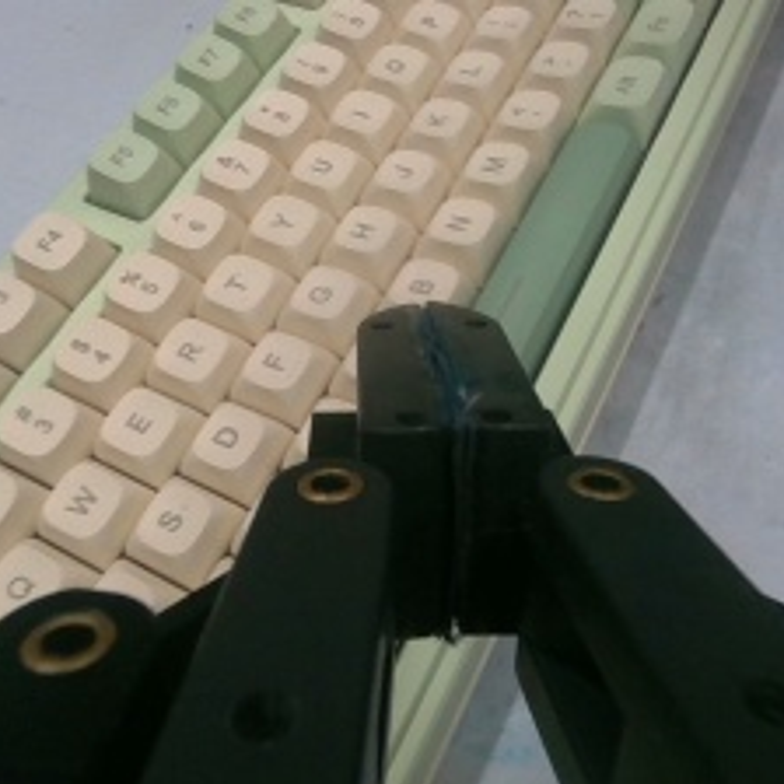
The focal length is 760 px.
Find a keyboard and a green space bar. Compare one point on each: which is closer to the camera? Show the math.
Keyboard: at (379, 155), depth ≈ 18.5 cm
Green space bar: at (558, 236), depth ≈ 16.2 cm
Compare the depths: 16.2 < 18.5
Closer: green space bar
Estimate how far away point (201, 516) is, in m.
0.14
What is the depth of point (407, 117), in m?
0.19
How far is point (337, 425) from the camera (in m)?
0.10
